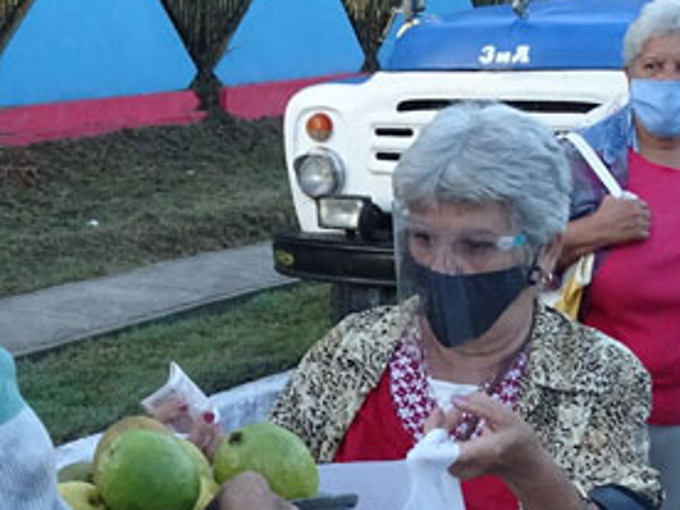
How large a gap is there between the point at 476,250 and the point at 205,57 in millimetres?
13456

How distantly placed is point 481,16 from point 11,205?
521cm

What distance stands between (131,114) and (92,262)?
15.8 ft

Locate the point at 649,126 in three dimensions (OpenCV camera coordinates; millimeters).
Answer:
(826, -343, 4401)

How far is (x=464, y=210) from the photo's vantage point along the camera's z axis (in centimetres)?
301

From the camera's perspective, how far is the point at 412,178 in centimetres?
304

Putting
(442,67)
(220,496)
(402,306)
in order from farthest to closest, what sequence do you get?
(442,67) > (402,306) > (220,496)

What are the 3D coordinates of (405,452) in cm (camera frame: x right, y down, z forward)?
(12, 37, 296)

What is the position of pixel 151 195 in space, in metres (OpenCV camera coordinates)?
(-1.56, -0.49, 12.91)

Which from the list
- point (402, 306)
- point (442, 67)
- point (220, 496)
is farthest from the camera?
point (442, 67)

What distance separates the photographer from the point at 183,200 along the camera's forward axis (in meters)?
12.7

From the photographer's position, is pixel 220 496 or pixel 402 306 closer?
pixel 220 496

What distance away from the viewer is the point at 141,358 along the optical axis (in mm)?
7734

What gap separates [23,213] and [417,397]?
9.02m

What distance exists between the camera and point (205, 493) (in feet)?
6.92

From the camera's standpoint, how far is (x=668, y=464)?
3949 mm

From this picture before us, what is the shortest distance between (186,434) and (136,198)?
10.3m

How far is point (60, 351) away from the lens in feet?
25.6

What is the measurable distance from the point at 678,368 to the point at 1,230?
25.7 feet

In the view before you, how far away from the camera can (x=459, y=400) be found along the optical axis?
8.43 ft

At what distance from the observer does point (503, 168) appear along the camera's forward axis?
2986 mm
